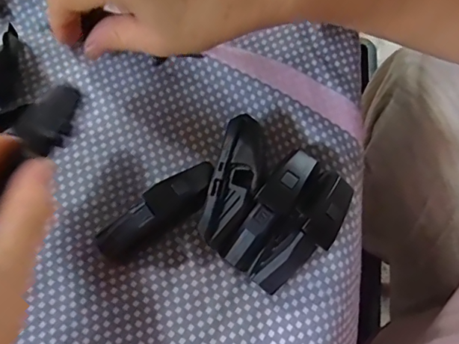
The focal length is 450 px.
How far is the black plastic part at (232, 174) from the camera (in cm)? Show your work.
Edge pixels: (254, 119), (215, 250)
Real span ≈ 7.4 cm
Span in pixels = sqrt((254 - 215)^2 + (250 - 119)^2) = 137 px
Depth = focal length * real span / span in pixels = 450 * 7.4 / 137 = 24.3 cm
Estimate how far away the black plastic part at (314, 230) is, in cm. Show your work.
Edge pixels: (346, 182), (266, 292)
Real span ≈ 7.1 cm
Span in pixels = sqrt((346 - 266)^2 + (292 - 182)^2) = 136 px
Depth = focal length * real span / span in pixels = 450 * 7.1 / 136 = 23.5 cm
